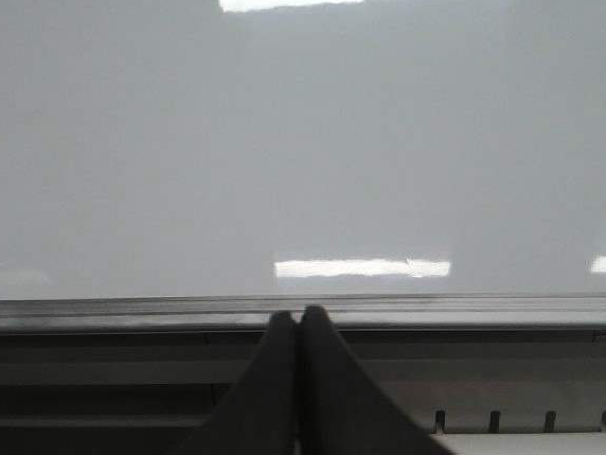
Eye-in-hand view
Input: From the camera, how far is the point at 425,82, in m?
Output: About 0.316 m.
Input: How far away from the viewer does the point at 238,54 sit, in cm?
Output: I'd say 32.7 cm.
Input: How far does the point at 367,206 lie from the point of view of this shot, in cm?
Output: Close to 32.0 cm.
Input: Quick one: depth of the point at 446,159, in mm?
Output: About 315 mm.
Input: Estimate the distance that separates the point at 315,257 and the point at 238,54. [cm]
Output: Somewhere around 13.7 cm.
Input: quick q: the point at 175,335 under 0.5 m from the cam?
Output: yes
